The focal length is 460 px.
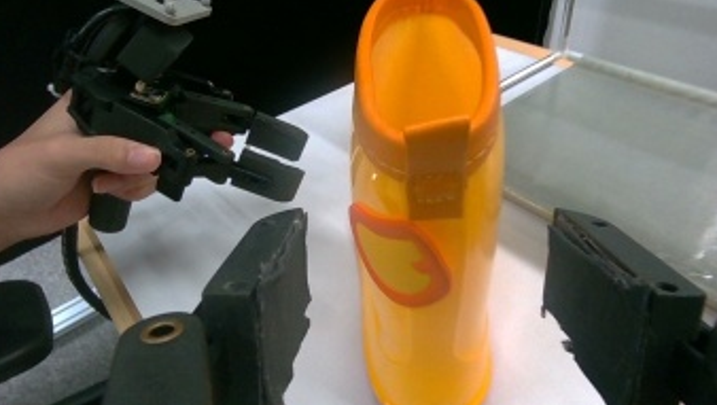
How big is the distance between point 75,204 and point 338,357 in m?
0.20

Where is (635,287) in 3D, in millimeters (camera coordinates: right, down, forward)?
(43, 13, 68)

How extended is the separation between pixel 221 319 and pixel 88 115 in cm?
25.9

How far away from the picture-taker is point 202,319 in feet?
0.23

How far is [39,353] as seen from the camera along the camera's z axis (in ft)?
1.07

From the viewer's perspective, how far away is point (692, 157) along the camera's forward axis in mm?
374

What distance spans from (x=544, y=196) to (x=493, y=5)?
1.19 m

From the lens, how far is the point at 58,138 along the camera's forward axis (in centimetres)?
28.2

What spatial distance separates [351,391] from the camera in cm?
26.4

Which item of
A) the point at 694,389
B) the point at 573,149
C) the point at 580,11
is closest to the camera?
the point at 694,389

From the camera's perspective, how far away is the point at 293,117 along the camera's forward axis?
505mm

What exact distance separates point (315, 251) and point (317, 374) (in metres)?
0.10

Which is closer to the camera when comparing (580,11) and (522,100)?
(522,100)

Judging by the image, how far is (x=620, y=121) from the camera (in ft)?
1.40

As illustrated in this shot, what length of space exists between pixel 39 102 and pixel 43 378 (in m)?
0.59

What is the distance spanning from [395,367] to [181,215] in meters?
0.26

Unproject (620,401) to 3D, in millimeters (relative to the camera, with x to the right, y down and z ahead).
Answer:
(43, 33, 71)

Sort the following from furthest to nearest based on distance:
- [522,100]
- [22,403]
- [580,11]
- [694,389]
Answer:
1. [580,11]
2. [22,403]
3. [522,100]
4. [694,389]

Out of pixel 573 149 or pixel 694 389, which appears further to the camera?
pixel 573 149

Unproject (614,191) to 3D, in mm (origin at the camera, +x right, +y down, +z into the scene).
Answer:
(204, -8, 355)

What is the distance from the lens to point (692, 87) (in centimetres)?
44.8

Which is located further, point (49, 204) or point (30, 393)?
point (30, 393)

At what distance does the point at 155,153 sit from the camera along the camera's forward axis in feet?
0.89
